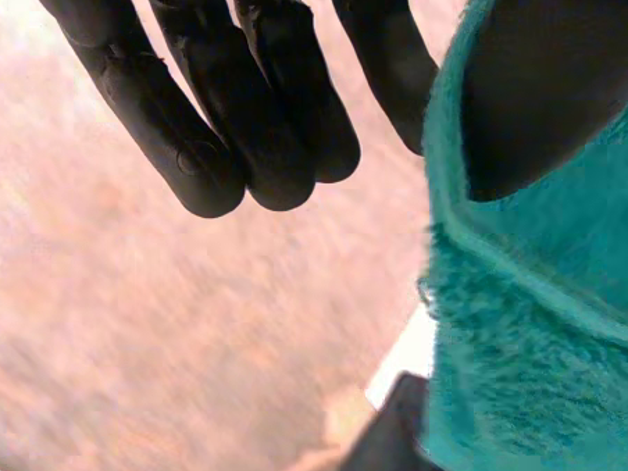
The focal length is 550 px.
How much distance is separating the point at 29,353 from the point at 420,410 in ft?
1.448

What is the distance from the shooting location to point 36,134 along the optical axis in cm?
60.7

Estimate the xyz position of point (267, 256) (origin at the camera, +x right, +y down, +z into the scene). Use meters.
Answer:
(-0.058, 0.026, 0.691)

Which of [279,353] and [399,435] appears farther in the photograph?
[279,353]

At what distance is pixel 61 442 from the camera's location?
2.130 ft

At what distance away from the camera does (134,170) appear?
0.639 metres

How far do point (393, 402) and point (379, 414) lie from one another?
0.066 feet

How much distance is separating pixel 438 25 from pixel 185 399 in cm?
58.4

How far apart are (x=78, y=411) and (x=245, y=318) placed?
0.709 feet

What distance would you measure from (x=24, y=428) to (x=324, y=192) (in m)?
0.442

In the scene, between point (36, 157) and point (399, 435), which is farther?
point (36, 157)

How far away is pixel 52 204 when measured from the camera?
2.034 ft

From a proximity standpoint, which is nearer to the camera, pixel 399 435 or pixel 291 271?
pixel 399 435

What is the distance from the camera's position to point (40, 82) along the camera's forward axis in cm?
60.3

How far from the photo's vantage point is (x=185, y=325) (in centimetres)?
67.3

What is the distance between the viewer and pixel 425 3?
713mm

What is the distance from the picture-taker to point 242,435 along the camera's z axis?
27.73 inches

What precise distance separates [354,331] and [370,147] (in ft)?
0.804

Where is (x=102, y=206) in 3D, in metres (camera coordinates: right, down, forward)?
(-0.242, -0.034, 0.634)

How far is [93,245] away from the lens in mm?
636

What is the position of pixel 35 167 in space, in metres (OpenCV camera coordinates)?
(-0.306, -0.075, 0.611)
